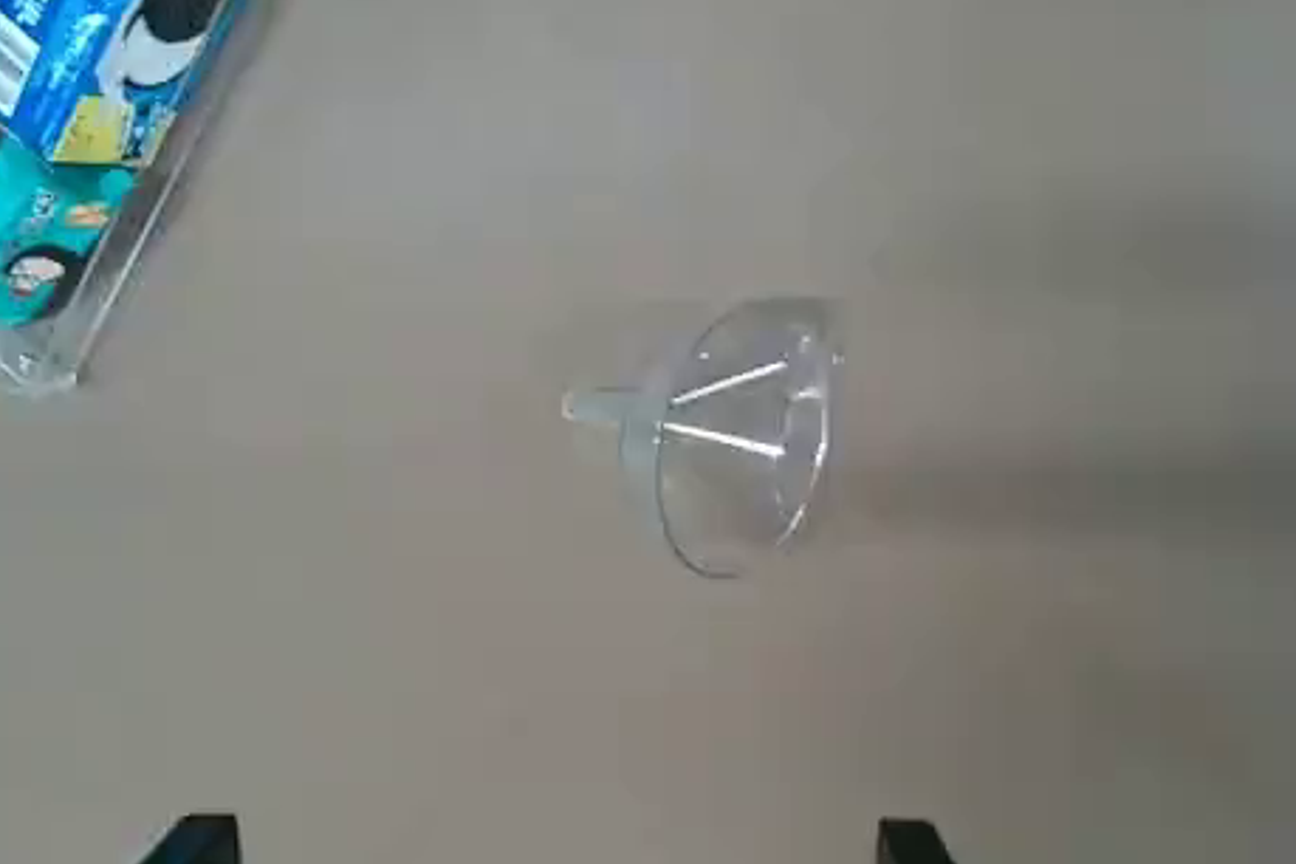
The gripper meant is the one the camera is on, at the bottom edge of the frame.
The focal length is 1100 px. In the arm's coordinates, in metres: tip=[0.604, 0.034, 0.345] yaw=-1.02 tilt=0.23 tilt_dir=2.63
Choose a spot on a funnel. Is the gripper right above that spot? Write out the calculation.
Funnel: pixel (732, 447)
Where the gripper would land: (774, 413)
Offset right in the picture ≈ -0.018 m
Offset up in the picture ≈ -0.016 m
Picture right, in the arm's axes = (cos(yaw), sin(yaw)) = (cos(-1.02), sin(-1.02)) = (0.523, -0.852)
Picture up, in the arm's axes = (-sin(yaw), cos(yaw)) = (0.852, 0.523)
Move = offset right * picture right + offset up * picture up = -0.018 * (0.523, -0.852) + (-0.016) * (0.852, 0.523) = (-0.023, 0.007) m
Goal = tip + move = (0.604, 0.034) + (-0.023, 0.007) = (0.581, 0.041) m
Distance to move = sqrt((-0.023)^2 + 0.007^2) = 0.024 m
Lined up (within 0.02 m)? 0.024 >= 0.02, so no
